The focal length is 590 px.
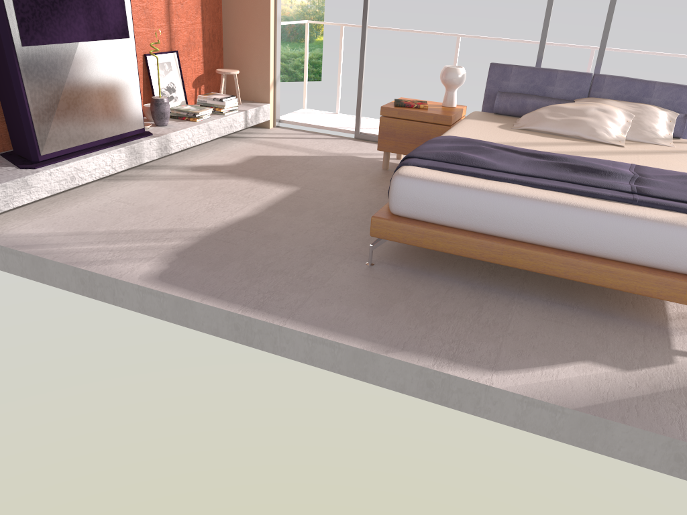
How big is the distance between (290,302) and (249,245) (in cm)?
76

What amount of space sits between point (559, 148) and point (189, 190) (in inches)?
107

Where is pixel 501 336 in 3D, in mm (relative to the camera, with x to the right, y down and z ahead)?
(767, 386, 2887)

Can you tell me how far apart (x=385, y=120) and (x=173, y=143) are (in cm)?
183

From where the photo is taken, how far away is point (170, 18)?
18.2 ft

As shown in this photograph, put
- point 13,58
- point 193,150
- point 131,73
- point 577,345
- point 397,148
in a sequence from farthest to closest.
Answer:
point 193,150
point 397,148
point 131,73
point 13,58
point 577,345

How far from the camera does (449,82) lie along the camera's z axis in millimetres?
5112

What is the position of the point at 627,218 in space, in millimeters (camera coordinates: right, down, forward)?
(1396, -189, 2922)

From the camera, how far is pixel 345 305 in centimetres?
308

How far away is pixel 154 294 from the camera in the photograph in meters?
3.12

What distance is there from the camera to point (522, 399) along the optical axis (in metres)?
2.49

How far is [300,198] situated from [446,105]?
1.68m

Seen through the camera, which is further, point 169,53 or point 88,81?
point 169,53

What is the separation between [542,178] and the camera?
3351 millimetres

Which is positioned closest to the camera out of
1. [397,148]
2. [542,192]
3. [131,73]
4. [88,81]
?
[542,192]

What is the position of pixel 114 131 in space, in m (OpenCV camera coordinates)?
(-1.75, -0.96, 4.54)

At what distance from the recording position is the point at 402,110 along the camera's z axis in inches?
199

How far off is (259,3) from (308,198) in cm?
268

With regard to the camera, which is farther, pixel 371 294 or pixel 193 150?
pixel 193 150

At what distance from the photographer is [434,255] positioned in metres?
3.71

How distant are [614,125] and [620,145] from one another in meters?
0.23

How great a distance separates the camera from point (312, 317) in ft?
9.67

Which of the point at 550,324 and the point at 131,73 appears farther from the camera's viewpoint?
the point at 131,73
